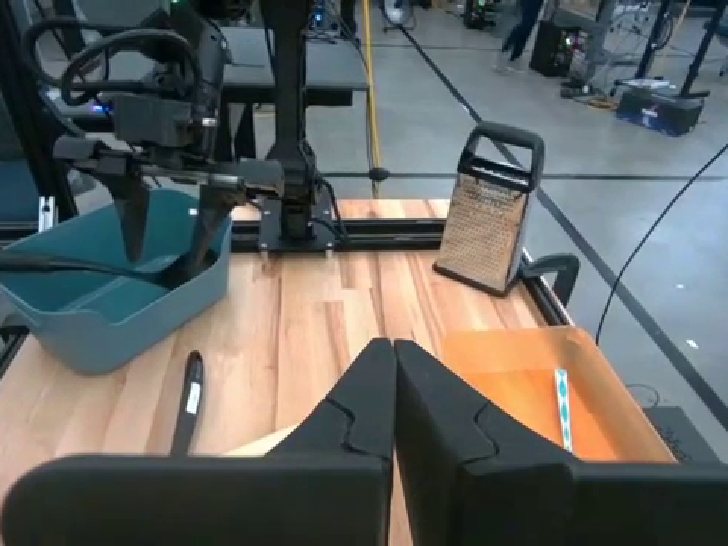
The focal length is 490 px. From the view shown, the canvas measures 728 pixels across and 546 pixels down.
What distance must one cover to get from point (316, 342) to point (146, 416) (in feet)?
0.74

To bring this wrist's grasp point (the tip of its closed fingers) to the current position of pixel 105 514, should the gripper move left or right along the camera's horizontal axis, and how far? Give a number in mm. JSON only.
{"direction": "left", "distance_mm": 26}

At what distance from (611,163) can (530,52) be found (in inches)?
115.93

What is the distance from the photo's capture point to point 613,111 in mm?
4353

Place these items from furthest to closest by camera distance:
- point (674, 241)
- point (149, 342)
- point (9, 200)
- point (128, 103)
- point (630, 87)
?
point (630, 87) > point (674, 241) > point (9, 200) > point (149, 342) > point (128, 103)

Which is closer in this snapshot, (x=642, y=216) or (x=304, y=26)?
(x=304, y=26)

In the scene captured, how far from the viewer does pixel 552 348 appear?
0.63 metres

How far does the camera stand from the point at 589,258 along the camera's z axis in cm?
246.8

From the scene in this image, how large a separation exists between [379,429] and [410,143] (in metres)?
3.61

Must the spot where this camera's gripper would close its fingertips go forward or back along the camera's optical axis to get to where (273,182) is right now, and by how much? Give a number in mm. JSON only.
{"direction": "forward", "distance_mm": 302}

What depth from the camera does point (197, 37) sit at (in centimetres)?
38.8

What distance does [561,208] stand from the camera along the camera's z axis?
9.438 ft

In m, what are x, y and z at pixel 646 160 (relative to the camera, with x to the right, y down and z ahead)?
(2.007, -0.802, 3.523)

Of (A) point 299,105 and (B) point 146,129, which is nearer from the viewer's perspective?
(B) point 146,129

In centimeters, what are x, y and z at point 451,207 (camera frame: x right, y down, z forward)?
(13.4, -10.2, 76.3)

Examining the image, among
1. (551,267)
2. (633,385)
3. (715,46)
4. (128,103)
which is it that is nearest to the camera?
(128,103)

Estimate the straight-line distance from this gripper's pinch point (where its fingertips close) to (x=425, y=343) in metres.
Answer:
0.58

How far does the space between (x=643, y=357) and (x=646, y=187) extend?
1667 millimetres

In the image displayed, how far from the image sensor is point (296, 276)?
0.78 meters

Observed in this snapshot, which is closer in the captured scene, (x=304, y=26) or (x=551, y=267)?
(x=304, y=26)

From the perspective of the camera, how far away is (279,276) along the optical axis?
776mm

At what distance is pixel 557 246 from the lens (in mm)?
2545

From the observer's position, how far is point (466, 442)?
2.49 inches

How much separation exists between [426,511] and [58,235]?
69.7cm

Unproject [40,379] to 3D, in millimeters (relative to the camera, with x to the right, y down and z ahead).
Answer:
(-395, 130, 584)

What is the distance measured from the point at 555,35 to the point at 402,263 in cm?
512.6

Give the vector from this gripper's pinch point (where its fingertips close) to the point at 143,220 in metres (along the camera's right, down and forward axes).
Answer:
(-0.195, -0.064, 0.302)
